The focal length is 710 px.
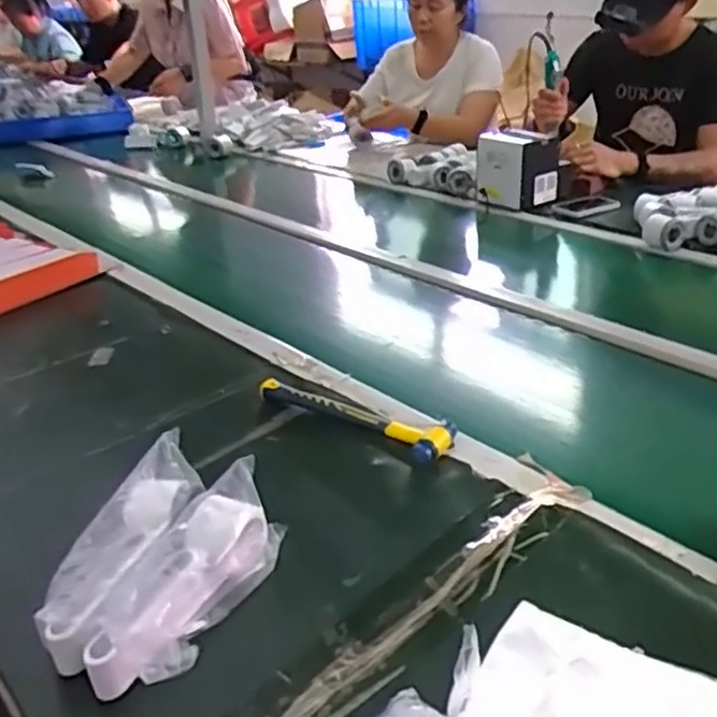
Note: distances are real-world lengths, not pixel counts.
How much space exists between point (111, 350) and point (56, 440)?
0.20m

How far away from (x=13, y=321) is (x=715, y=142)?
1.49m

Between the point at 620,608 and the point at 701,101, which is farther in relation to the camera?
the point at 701,101

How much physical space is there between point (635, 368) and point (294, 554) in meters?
1.49

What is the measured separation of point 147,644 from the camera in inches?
20.22

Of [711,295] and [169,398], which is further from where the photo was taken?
[711,295]

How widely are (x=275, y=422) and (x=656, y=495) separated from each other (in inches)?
53.79

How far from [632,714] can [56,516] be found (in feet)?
1.80

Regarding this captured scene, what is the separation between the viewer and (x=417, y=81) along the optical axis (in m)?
1.96

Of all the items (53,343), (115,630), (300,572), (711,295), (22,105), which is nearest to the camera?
(115,630)

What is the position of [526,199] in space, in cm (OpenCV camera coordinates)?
(34.0, -32.3, 139.8)

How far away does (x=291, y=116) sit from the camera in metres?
2.16

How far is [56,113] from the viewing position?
243.7cm

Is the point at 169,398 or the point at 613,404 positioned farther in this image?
the point at 613,404

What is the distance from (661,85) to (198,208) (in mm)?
1141

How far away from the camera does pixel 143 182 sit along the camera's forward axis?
6.159 feet

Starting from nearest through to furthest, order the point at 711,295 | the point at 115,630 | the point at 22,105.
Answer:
the point at 115,630, the point at 711,295, the point at 22,105

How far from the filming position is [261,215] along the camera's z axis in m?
1.51

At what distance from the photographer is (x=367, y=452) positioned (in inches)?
29.25

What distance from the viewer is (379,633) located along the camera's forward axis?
0.56 m

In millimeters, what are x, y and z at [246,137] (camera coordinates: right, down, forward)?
(-326, -651, 2078)

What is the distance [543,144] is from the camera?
1374 millimetres

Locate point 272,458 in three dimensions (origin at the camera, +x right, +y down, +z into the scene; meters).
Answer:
(-0.087, 0.101, 0.764)
